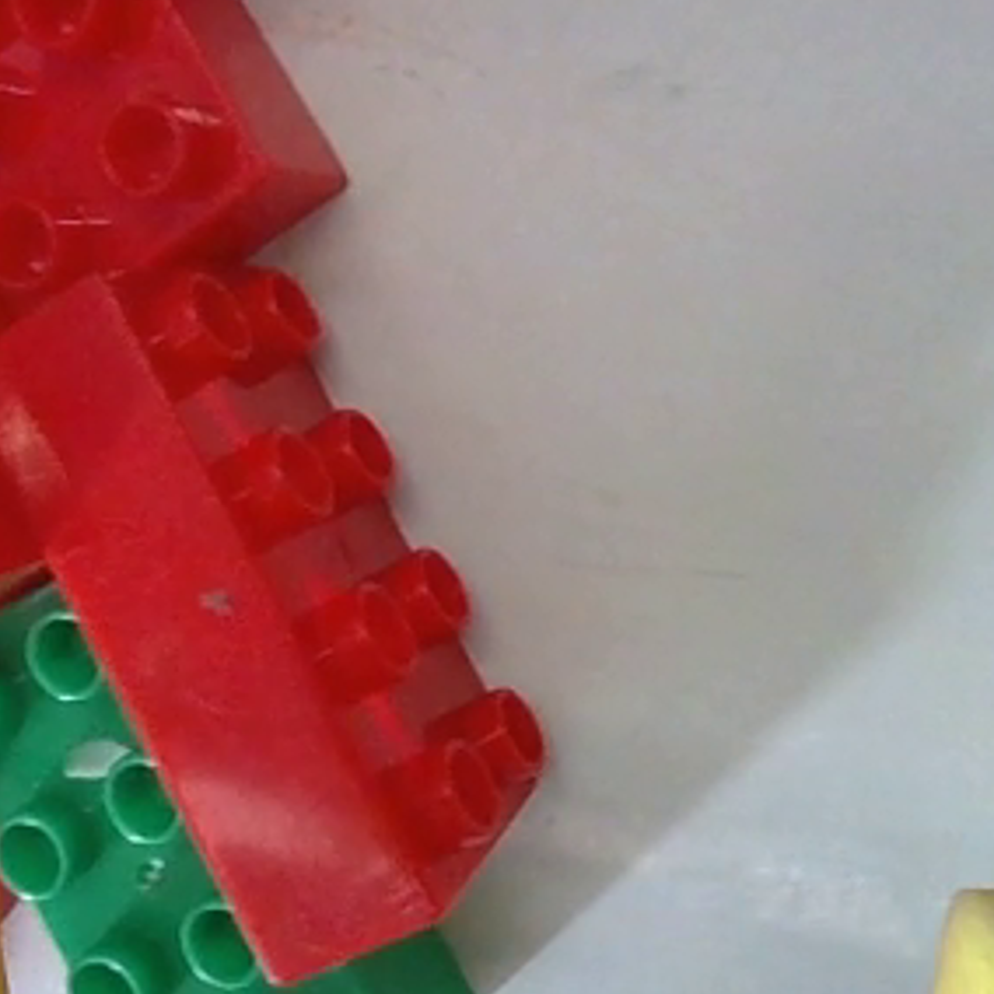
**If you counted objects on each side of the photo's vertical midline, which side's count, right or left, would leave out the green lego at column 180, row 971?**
Right

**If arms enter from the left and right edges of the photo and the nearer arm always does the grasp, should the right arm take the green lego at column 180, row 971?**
No

